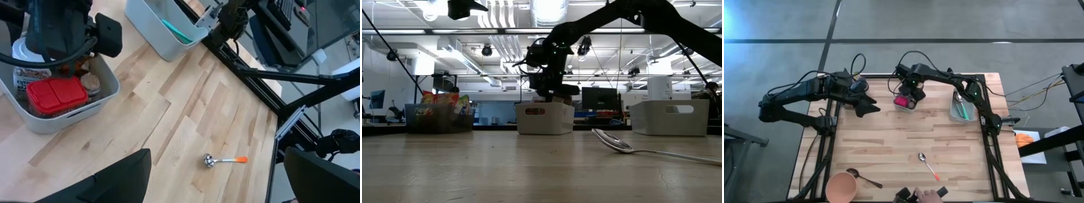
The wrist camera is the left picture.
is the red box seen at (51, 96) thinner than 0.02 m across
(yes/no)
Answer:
No
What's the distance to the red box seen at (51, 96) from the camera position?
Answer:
About 28.5 cm
